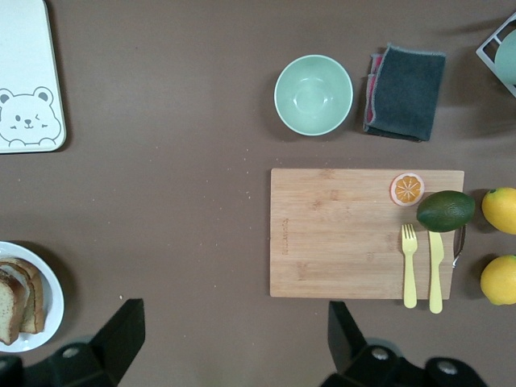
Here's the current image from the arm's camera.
Before I pick it up, is the orange slice near (407,187) wider than 140 millimeters? True or false? false
How far off is the bread near (13,292) from whoever took this picture? No need to be exact. 533 millimeters
